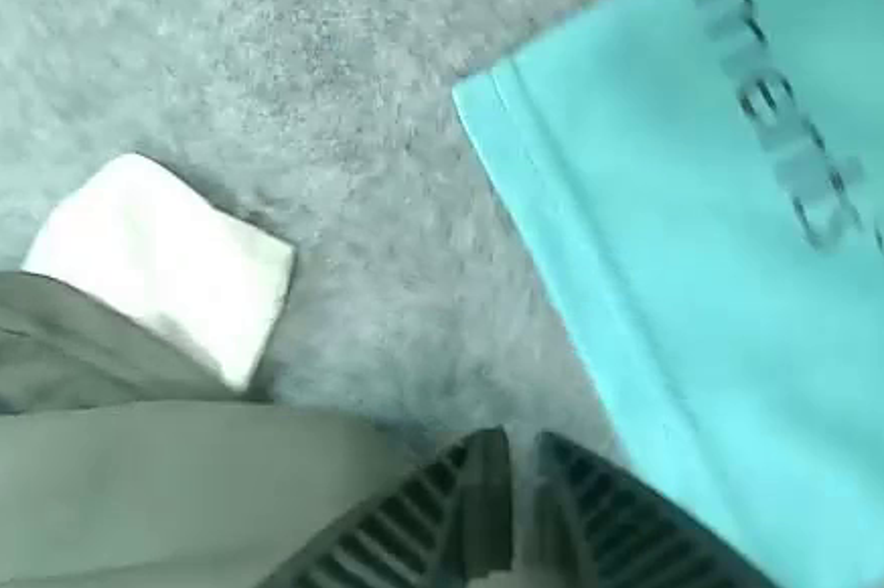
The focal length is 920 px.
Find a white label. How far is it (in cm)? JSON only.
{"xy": [163, 264], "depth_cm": 23.3}
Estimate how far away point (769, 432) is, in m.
0.212
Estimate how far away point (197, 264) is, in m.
0.232
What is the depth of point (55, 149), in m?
0.241
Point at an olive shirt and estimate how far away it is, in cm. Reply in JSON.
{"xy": [102, 465], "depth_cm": 20.7}
